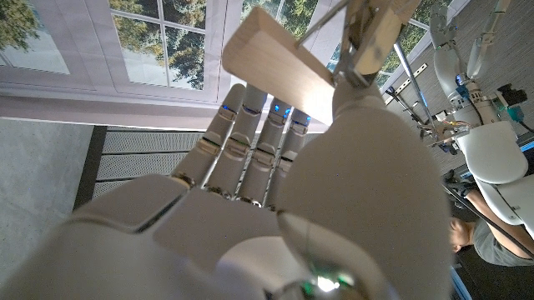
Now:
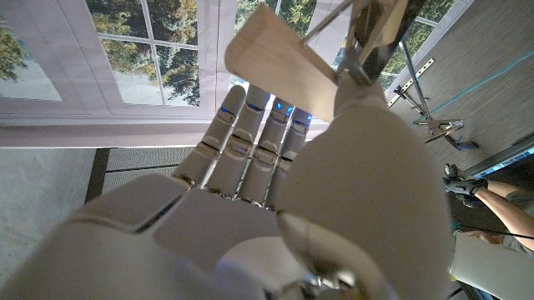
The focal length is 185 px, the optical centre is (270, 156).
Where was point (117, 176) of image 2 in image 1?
[113, 159]
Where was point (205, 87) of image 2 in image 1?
[209, 72]
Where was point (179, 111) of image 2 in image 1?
[183, 93]
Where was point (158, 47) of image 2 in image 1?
[167, 28]
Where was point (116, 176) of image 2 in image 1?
[112, 159]
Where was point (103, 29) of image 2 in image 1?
[116, 6]
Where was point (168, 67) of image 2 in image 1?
[175, 48]
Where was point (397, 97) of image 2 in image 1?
[391, 98]
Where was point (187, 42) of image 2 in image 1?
[195, 25]
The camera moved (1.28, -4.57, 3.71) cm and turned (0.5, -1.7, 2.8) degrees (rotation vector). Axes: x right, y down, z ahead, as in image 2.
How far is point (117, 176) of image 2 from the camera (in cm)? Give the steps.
Match in image 1: (113, 159)
Lens distortion: small
With the camera's turn undone = (113, 159) rotated by (-0.5, 1.7, -2.8) degrees = (123, 168)
Disparity in y = 168 - 176 = -8 px, too small to triangulate
Depth ~ 133.2 cm
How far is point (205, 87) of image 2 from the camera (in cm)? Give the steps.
Match in image 1: (209, 72)
Lens distortion: small, but non-square pixels can throw off triangulation
Depth ~ 65.2 cm
